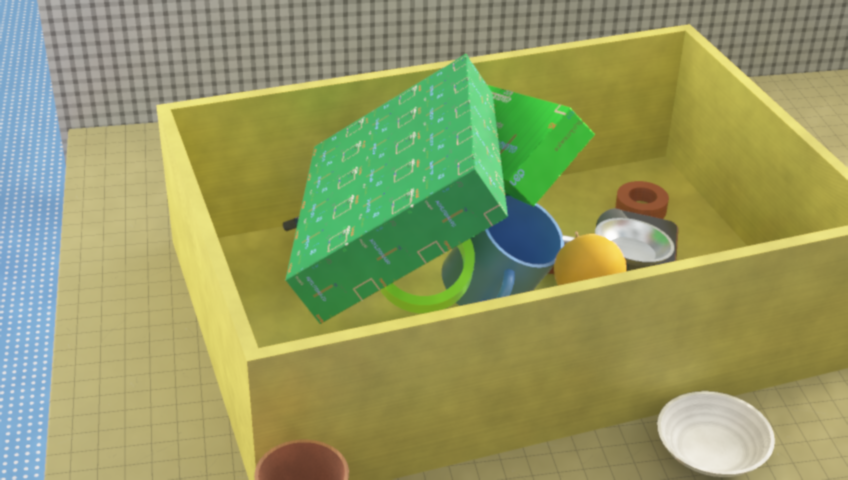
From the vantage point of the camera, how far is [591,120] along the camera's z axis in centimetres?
146.8

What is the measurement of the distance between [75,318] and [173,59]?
0.392m

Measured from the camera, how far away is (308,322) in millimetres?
1279

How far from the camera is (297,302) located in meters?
1.303

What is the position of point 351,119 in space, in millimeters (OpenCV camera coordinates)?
(-76, -127, 1358)

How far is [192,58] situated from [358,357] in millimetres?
646

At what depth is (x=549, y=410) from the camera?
1134 mm

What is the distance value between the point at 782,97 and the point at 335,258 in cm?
83.0

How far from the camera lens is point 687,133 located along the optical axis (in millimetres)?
1477

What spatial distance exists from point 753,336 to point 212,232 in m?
0.494

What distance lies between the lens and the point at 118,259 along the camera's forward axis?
135.9 centimetres

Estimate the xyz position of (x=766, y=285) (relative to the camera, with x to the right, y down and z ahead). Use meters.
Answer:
(0.302, 0.040, 1.134)

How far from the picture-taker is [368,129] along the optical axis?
1.270 metres

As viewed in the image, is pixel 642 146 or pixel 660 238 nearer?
pixel 660 238

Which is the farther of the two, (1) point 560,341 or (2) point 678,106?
(2) point 678,106

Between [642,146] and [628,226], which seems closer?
[628,226]

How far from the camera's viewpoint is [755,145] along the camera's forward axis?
52.89 inches
